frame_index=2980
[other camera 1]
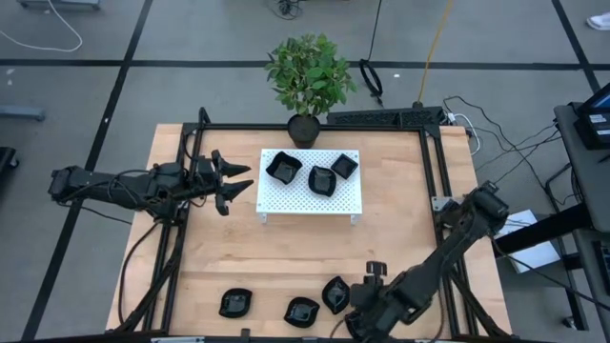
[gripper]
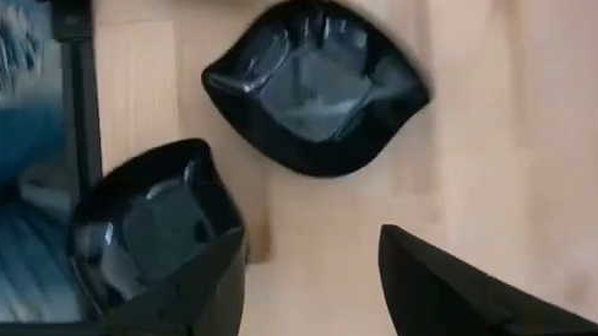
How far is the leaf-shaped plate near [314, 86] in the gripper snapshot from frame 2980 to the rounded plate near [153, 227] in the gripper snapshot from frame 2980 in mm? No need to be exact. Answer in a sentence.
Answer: The direct distance between the leaf-shaped plate near [314, 86] in the gripper snapshot from frame 2980 and the rounded plate near [153, 227] in the gripper snapshot from frame 2980 works out to 104 millimetres.
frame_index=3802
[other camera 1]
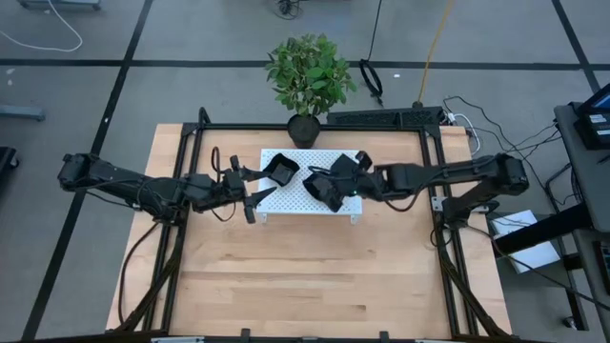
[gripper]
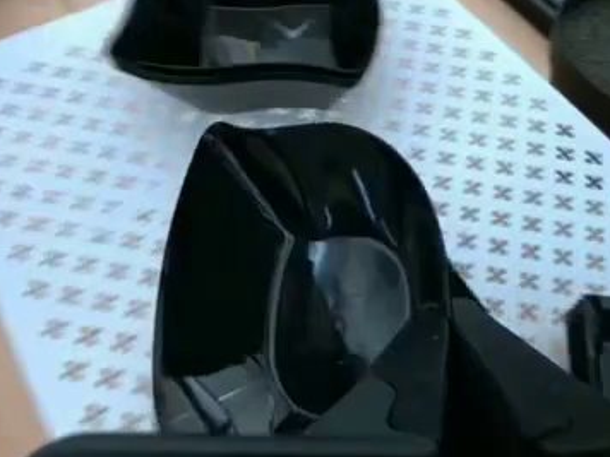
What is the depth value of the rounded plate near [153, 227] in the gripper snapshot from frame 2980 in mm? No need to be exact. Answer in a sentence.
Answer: The rounded plate near [153, 227] in the gripper snapshot from frame 2980 appears at a camera distance of 191 millimetres.
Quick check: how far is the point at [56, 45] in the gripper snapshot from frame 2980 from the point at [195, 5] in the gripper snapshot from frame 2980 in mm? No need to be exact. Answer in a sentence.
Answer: The straight-line distance between the point at [56, 45] in the gripper snapshot from frame 2980 and the point at [195, 5] in the gripper snapshot from frame 2980 is 81 millimetres.
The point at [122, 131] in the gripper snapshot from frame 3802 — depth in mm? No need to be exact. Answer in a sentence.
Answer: Measured from the camera, the point at [122, 131] in the gripper snapshot from frame 3802 is 219 millimetres away.
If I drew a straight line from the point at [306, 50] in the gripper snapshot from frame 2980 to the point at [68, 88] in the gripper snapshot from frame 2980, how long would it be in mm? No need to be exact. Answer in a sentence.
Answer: The Euclidean distance from the point at [306, 50] in the gripper snapshot from frame 2980 to the point at [68, 88] in the gripper snapshot from frame 2980 measures 132 millimetres.
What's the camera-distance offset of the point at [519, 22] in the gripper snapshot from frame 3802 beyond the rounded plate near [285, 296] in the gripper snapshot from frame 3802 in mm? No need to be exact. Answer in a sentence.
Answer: The extra depth of the point at [519, 22] in the gripper snapshot from frame 3802 over the rounded plate near [285, 296] in the gripper snapshot from frame 3802 is 270 millimetres.
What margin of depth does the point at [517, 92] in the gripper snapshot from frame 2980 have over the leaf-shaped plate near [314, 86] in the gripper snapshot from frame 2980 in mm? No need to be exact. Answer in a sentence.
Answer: Along the optical axis, the point at [517, 92] in the gripper snapshot from frame 2980 lies beyond the leaf-shaped plate near [314, 86] in the gripper snapshot from frame 2980 by 30 millimetres.
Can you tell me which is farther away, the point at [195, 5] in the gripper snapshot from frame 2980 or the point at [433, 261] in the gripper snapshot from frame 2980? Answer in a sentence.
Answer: In terms of distance to the camera, between the point at [195, 5] in the gripper snapshot from frame 2980 and the point at [433, 261] in the gripper snapshot from frame 2980 the larger belongs to the point at [195, 5] in the gripper snapshot from frame 2980.
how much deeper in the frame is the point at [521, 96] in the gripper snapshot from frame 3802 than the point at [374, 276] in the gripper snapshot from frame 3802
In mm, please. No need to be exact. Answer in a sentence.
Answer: The difference in camera distance, the point at [521, 96] in the gripper snapshot from frame 3802 minus the point at [374, 276] in the gripper snapshot from frame 3802, is 66 millimetres.
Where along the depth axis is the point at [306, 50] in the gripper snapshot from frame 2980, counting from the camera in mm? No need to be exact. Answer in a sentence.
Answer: The point at [306, 50] in the gripper snapshot from frame 2980 is at a depth of 189 millimetres.
